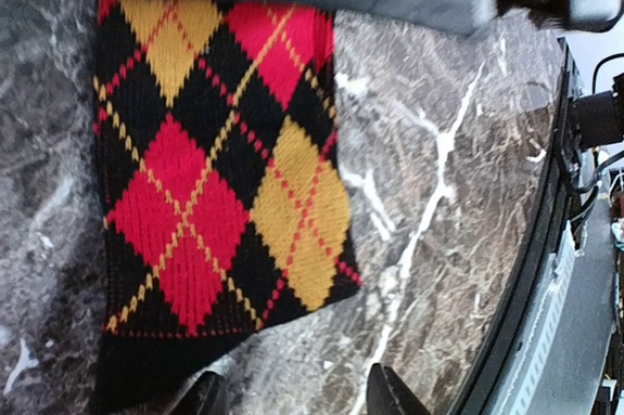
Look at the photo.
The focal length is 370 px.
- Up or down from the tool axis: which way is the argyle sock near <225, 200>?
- It's up in the gripper's frame.
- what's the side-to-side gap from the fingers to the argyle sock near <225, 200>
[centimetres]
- Estimate: 2.1 cm to the left.
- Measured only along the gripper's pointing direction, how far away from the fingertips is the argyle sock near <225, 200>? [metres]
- The argyle sock near <225, 200>: 0.031 m.
